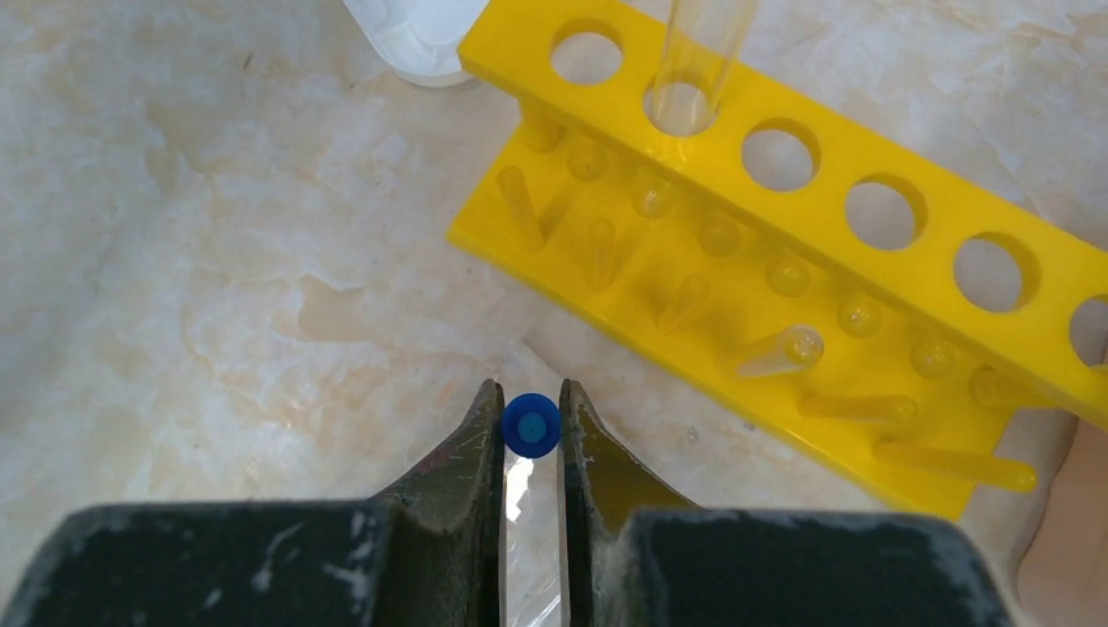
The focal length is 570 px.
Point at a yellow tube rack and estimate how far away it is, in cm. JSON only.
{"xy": [706, 284], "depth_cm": 22.7}
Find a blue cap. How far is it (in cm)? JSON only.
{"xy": [528, 421], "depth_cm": 11.8}
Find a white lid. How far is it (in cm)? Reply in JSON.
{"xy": [413, 29], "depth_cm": 26.1}
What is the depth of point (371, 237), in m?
0.256
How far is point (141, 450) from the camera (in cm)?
24.8
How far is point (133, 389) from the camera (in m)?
0.252
